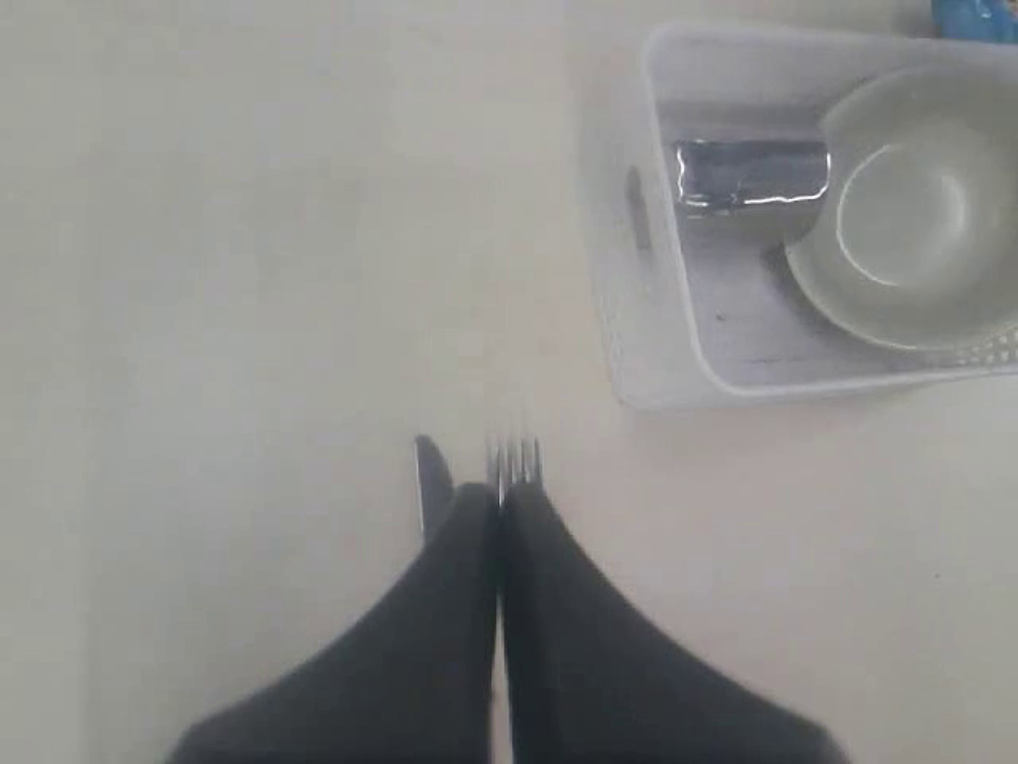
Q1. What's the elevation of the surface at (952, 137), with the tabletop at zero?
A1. Roughly 38 mm

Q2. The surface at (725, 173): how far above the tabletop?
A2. Roughly 34 mm

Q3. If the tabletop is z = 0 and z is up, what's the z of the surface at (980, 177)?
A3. Roughly 40 mm

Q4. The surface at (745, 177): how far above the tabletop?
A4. Roughly 33 mm

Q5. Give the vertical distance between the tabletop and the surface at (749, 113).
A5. Roughly 32 mm

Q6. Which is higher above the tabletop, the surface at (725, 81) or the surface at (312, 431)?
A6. The surface at (725, 81)

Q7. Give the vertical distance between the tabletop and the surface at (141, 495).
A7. Roughly 0 mm

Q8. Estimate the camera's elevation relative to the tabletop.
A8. Roughly 325 mm

